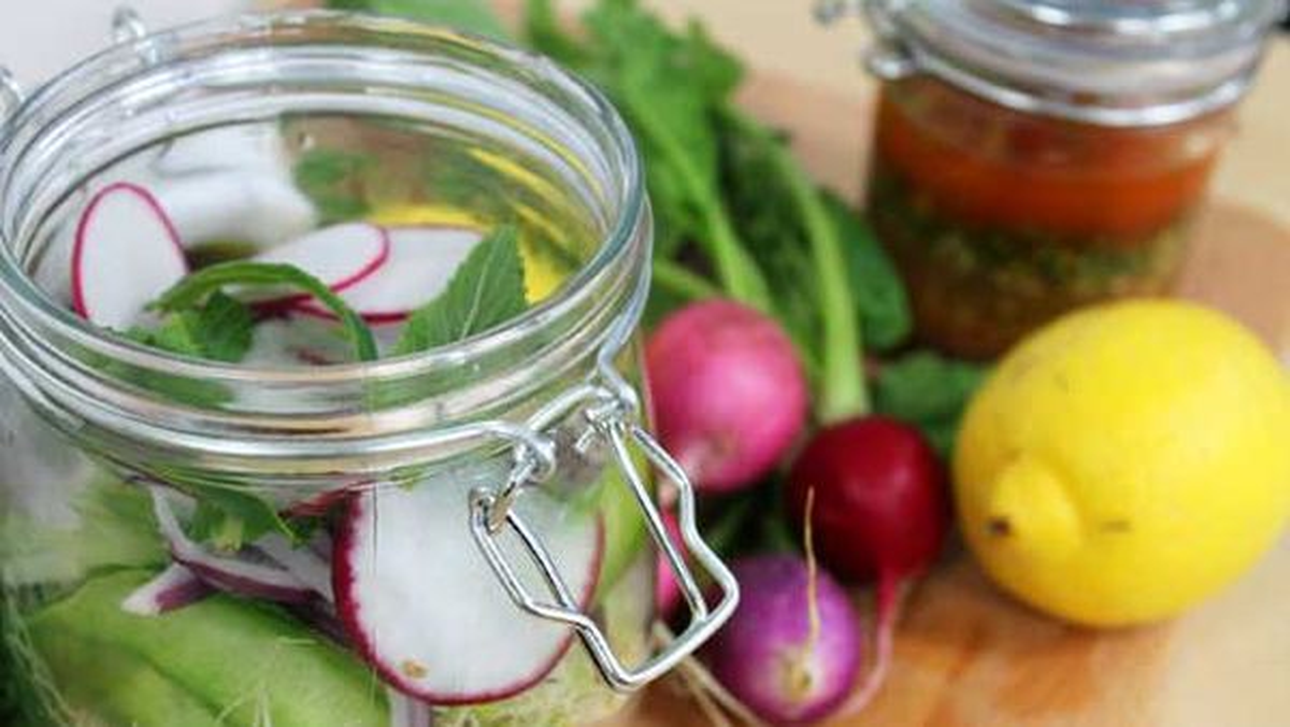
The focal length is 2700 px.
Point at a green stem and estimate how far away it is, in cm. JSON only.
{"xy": [830, 289], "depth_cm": 62.4}
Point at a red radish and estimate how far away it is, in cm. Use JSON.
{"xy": [873, 515], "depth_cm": 54.7}
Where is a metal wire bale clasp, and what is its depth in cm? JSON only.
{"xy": [557, 590], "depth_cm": 40.0}
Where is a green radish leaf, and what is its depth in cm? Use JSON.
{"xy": [267, 280], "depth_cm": 44.1}
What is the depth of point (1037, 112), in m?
0.60
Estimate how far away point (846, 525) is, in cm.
54.8
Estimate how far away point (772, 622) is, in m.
0.52
